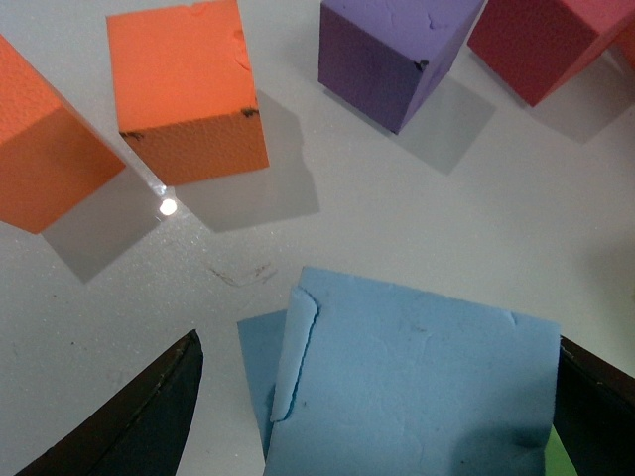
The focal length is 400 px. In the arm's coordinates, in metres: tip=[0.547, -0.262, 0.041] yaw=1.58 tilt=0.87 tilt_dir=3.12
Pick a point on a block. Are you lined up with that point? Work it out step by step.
Block: pixel (189, 114)
Going straight down, the gripper lands at: (352, 327)
Offset right in the image ≈ -0.061 m
Offset up in the image ≈ 0.091 m
Image right, in the arm's axes = (cos(yaw), sin(yaw)) = (cos(1.58), sin(1.58)) = (-0.009, 1.000)
Image up, in the arm's axes = (-sin(yaw), cos(yaw)) = (-1.000, -0.009)
Move = offset right · image right + offset up · image up = -0.061 · (-0.009, 1.000) + 0.091 · (-1.000, -0.009) = (-0.090, -0.062) m
Goal = tip + move = (0.547, -0.262) + (-0.090, -0.062) = (0.457, -0.324) m
Length of the move = √((-0.090)² + (-0.062)²) = 0.109 m
Lined up (within 0.02 m)? 0.109 ≥ 0.02, so no
